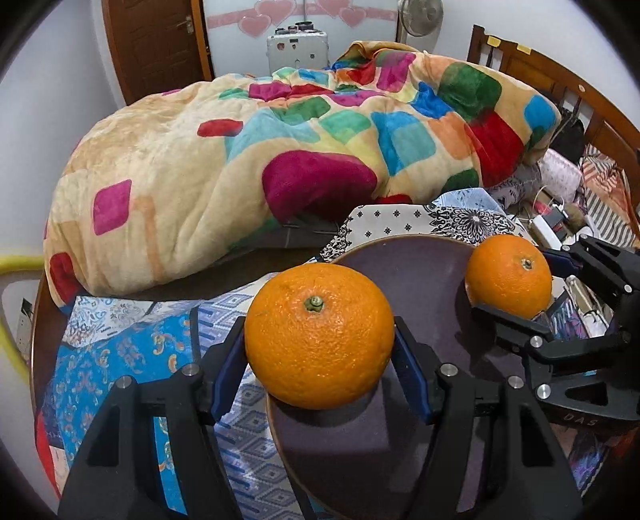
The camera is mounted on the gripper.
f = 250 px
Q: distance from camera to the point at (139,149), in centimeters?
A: 33.7cm.
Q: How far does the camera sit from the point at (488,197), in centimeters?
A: 31.9cm.
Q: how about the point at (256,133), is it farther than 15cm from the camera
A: Yes.
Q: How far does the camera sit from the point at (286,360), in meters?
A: 0.077m.
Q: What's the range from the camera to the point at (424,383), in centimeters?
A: 6.8cm.
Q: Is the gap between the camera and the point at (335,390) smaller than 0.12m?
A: Yes.
